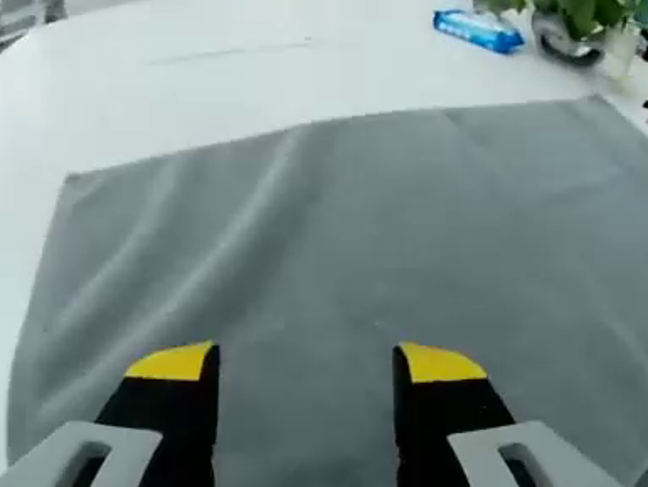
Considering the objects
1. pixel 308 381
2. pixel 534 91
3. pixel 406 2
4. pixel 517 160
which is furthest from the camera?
pixel 406 2

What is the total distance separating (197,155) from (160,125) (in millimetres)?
67

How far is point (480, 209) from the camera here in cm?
22.9

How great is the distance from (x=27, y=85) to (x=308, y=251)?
50.4 cm

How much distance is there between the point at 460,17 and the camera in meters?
0.548

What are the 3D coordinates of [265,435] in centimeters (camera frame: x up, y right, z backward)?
(-8.0, -2.2, -13.1)

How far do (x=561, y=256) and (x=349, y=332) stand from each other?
0.157 metres

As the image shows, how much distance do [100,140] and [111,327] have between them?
0.620 ft

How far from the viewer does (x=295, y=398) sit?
143mm

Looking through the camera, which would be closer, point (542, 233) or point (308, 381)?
point (308, 381)

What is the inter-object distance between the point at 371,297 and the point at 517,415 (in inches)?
3.86

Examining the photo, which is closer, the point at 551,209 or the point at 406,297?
the point at 406,297

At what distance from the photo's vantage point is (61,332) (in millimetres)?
144

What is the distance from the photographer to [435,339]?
0.166m

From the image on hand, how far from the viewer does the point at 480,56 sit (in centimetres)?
47.7

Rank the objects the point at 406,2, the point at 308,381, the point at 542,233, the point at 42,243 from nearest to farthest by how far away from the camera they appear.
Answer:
the point at 308,381, the point at 42,243, the point at 542,233, the point at 406,2

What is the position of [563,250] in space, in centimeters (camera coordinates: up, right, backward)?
(-1.0, 16.6, -20.8)

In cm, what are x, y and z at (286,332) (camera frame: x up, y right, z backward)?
(-4.2, -1.7, -16.4)

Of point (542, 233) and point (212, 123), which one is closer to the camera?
point (542, 233)

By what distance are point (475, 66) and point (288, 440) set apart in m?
0.508

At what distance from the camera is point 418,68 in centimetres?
40.1

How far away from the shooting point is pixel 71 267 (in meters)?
0.172

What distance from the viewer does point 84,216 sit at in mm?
199
